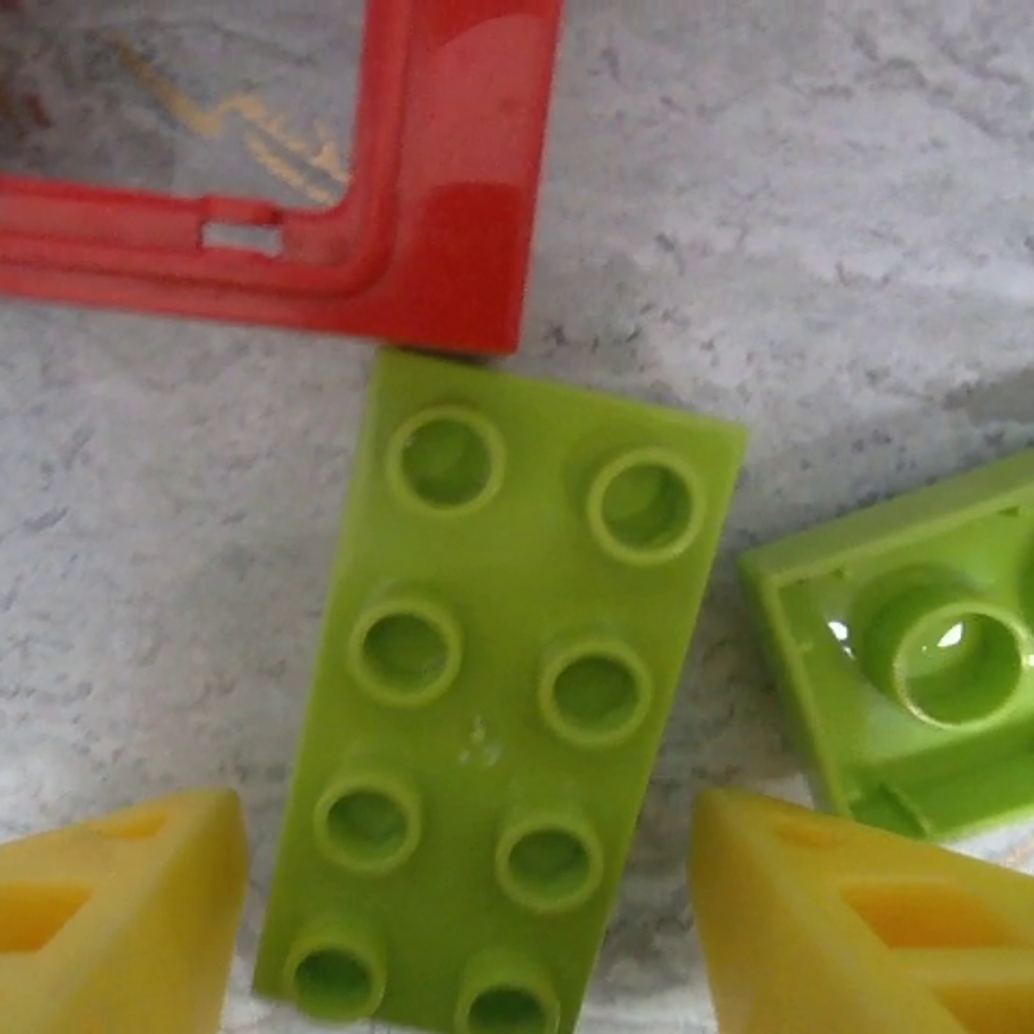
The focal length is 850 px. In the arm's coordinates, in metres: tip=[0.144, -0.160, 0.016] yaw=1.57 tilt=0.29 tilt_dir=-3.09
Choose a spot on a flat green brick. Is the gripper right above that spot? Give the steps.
Flat green brick: pixel (498, 714)
Going straight down, the gripper lands at: (466, 836)
Offset right in the picture: about 0.003 m
Offset up in the picture: about 0.020 m
Picture right, in the arm's axes = (cos(yaw), sin(yaw)) = (cos(1.57), sin(1.57)) = (0.001, 1.000)
Picture up, in the arm's axes = (-sin(yaw), cos(yaw)) = (-1.000, 0.001)
Move = offset right * picture right + offset up * picture up = 0.003 * (0.001, 1.000) + 0.020 * (-1.000, 0.001) = (-0.020, 0.003) m
Target = tip + move = (0.144, -0.160) + (-0.020, 0.003) = (0.124, -0.157) m
Length of the move = sqrt((-0.020)^2 + 0.003^2) = 0.02022 m
Lined up (within 0.02 m)? 0.02022 >= 0.02, so no
